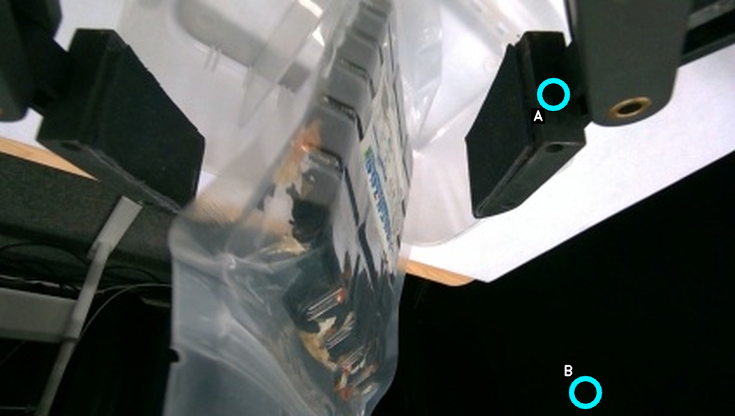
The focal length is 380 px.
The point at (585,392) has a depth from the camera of 1.093 m.
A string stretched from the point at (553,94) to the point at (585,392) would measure 1.314 m.
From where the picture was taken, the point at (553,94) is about 0.070 m away.
